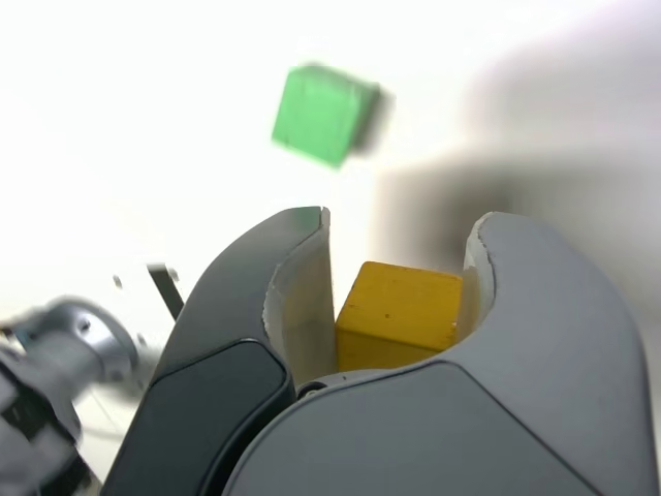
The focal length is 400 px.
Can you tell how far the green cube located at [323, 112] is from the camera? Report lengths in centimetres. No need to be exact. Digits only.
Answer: 19
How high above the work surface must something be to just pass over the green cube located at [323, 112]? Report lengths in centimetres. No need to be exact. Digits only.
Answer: 4
